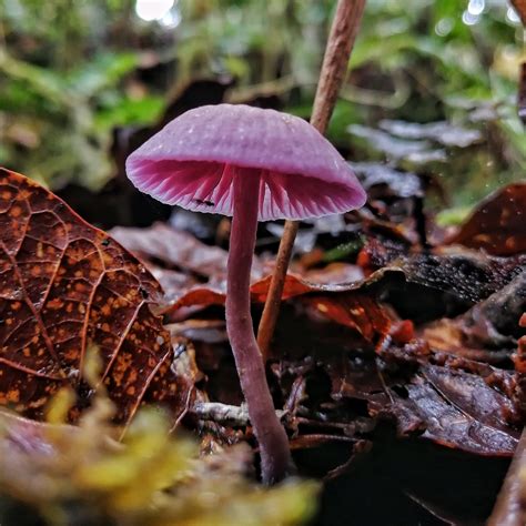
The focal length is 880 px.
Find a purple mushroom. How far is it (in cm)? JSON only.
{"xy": [250, 194], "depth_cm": 12.8}
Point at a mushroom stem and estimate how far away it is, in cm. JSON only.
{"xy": [246, 331], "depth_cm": 12.6}
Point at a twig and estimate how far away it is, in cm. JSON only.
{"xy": [225, 413], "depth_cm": 13.1}
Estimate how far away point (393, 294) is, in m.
0.17
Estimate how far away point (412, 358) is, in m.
0.14
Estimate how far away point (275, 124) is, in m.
0.12
